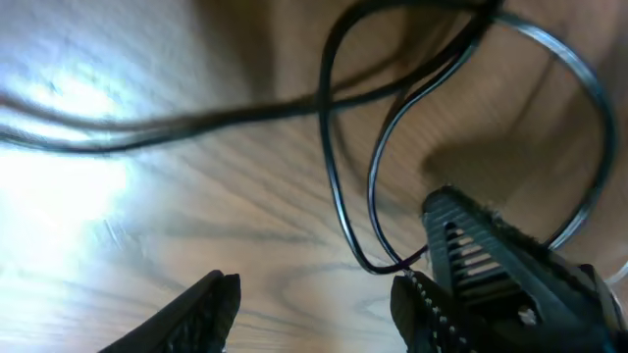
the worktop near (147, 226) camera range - 0.14 meters
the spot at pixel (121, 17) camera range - 0.09 meters
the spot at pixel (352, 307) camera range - 0.26 meters
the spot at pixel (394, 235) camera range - 0.22 meters
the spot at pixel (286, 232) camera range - 0.18 meters
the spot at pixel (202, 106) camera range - 0.12 meters
